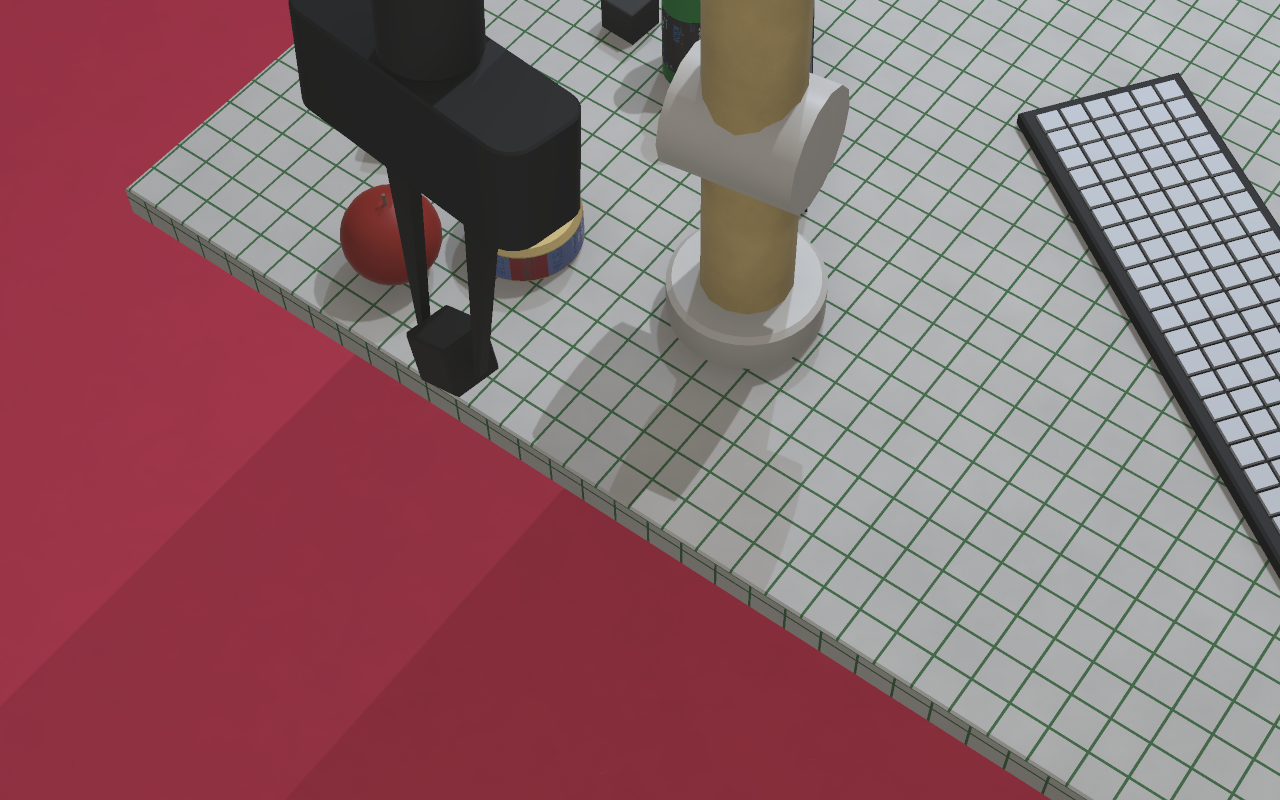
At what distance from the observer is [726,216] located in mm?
1209

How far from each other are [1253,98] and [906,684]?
1.845ft

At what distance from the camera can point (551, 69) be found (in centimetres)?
146.5

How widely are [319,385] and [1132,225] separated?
128.1 cm

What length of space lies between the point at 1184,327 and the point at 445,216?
0.523 metres

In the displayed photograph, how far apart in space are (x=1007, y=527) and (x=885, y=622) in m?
0.107

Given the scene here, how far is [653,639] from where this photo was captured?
2176mm

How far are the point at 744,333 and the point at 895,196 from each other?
0.621 ft

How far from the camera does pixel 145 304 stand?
2460mm

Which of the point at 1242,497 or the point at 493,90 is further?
the point at 1242,497

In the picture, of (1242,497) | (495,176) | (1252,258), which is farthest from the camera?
(1252,258)

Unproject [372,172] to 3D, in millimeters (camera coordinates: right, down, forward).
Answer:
(-197, -167, 1411)

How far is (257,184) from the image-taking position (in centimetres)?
140.6

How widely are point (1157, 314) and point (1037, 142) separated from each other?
17.2cm

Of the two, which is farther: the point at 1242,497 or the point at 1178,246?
the point at 1178,246

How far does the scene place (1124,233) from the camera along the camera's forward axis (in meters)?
1.343

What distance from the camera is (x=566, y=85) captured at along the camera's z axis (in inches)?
57.31

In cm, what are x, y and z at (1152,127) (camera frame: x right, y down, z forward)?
(37.5, -19.9, 140.2)

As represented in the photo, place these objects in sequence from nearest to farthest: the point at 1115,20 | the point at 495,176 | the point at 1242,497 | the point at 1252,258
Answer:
the point at 495,176
the point at 1242,497
the point at 1252,258
the point at 1115,20

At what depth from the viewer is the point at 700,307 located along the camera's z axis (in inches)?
50.83

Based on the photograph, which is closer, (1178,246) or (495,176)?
(495,176)

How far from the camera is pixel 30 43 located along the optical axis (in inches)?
107.36

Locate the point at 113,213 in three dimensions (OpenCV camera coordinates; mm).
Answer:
(-699, -248, 2547)
